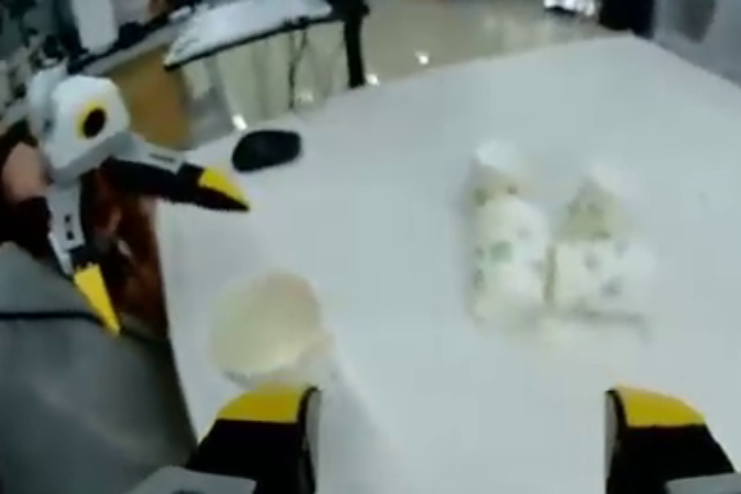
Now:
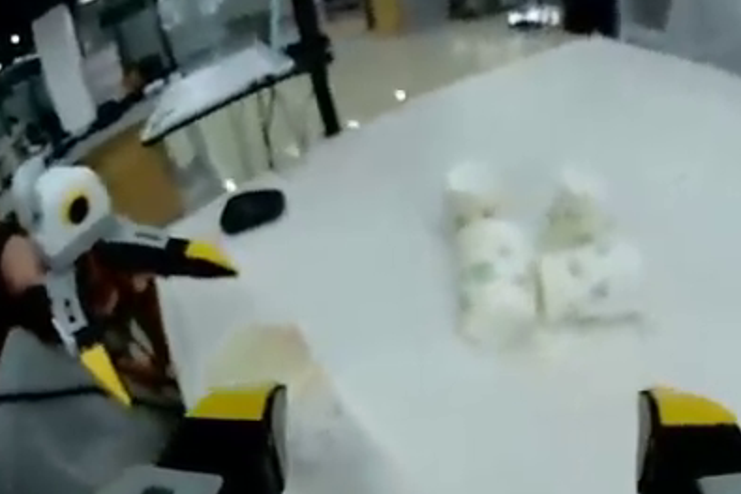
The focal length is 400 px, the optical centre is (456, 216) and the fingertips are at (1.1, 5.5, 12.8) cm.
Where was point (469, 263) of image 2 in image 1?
[488, 241]
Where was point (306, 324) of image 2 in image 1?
[316, 279]
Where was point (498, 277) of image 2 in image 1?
[514, 258]
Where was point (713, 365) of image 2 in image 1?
[706, 379]
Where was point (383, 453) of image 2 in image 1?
[376, 426]
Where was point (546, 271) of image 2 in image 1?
[561, 260]
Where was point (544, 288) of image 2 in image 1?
[557, 277]
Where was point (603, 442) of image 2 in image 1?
[591, 438]
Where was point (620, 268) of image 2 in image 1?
[633, 269]
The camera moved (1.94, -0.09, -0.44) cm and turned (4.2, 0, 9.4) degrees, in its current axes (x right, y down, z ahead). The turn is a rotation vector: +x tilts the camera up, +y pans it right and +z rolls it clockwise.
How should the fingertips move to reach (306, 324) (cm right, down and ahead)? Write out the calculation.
Same point in image 1: (316, 279)
Lens distortion: too large to triangulate
Estimated depth ~ 33.9 cm
Right of the camera ~ -13.7 cm
Down from the camera ~ 9.8 cm
Offset = (right, down, depth) - fingertips = (-13.7, 9.8, 33.9) - (1.1, 5.5, 12.8) = (-14.8, 4.3, 21.1) cm
If I closed now, would that point be between the fingertips? no
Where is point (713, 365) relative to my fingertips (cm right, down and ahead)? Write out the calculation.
Same point in image 1: (706, 379)
Lens distortion: too large to triangulate
Estimated depth ~ 25.3 cm
Right of the camera ~ 20.4 cm
Down from the camera ~ 11.8 cm
Offset = (right, down, depth) - fingertips = (20.4, 11.8, 25.3) - (1.1, 5.5, 12.8) = (19.3, 6.3, 12.5) cm
If I closed now, would that point be between the fingertips? no
